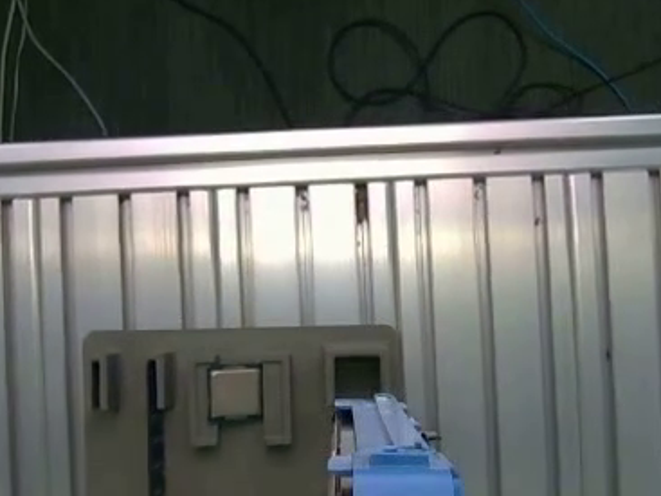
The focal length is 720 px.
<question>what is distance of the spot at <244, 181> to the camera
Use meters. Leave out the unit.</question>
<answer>0.488</answer>
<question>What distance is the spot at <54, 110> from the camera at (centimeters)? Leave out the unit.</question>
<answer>137.0</answer>
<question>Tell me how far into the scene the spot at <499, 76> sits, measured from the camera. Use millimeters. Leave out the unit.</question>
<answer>1362</answer>
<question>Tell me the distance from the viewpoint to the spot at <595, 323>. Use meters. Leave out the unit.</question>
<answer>0.475</answer>
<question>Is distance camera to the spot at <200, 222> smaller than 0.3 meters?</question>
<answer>no</answer>
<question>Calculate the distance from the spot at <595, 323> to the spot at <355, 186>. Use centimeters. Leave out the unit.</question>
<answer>18.6</answer>
